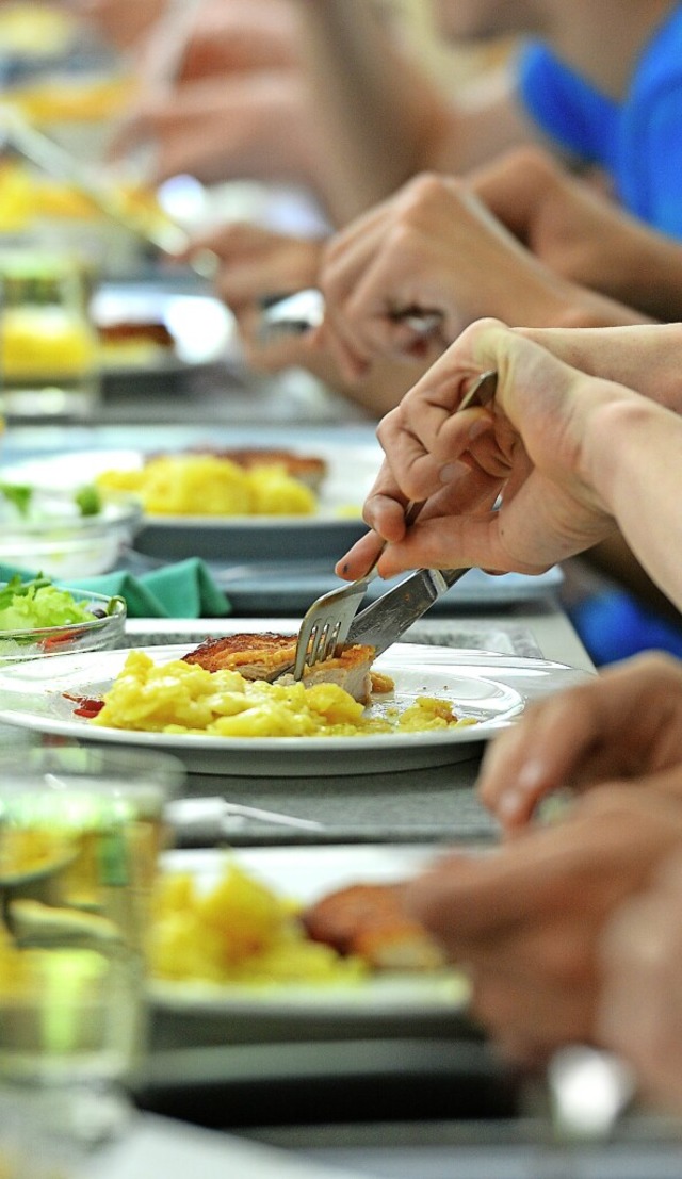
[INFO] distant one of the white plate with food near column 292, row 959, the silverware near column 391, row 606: the silverware
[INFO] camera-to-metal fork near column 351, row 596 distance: 1.3 metres
